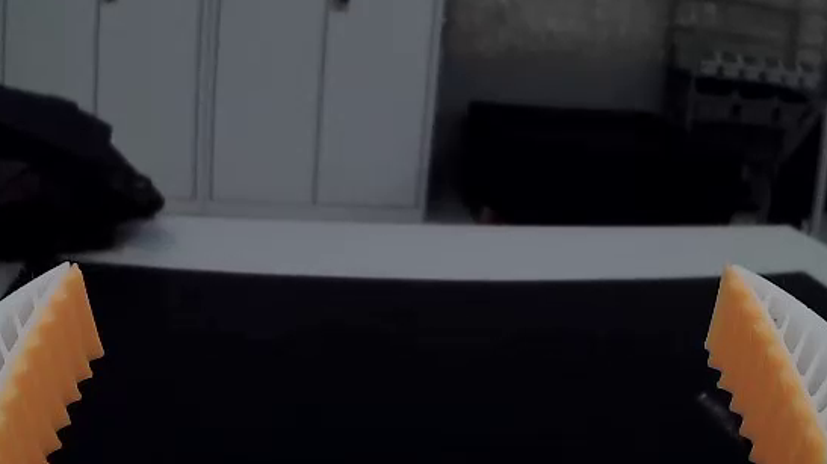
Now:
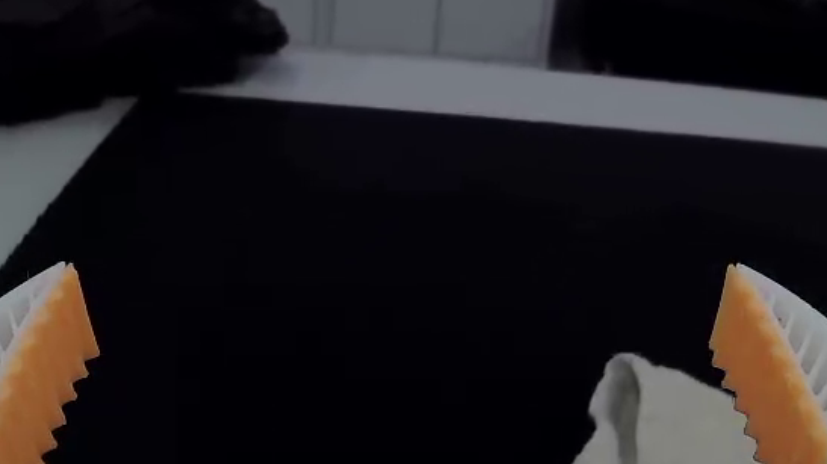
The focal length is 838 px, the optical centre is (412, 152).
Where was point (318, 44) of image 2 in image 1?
[198, 198]
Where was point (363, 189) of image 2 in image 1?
[240, 356]
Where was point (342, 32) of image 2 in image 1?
[222, 183]
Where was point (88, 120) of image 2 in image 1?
out of view
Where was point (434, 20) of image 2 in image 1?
[312, 169]
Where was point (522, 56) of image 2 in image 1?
[400, 204]
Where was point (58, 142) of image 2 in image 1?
out of view
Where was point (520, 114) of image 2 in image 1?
[391, 272]
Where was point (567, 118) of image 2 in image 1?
[438, 273]
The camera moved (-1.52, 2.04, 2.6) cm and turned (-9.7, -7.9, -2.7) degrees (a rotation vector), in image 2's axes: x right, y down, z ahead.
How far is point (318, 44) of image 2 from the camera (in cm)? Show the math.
In image 1: (198, 198)
Lens distortion: small
With the camera's turn undone = (198, 198) rotated by (9.7, 7.9, 2.7) degrees = (318, 49)
Shift in y = 49 - 44 = 5 px, too small to triangulate
Estimated depth ≈ 362.8 cm
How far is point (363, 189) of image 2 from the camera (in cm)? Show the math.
In image 1: (240, 356)
Lens distortion: too large to triangulate
Estimated depth ≈ 68.3 cm
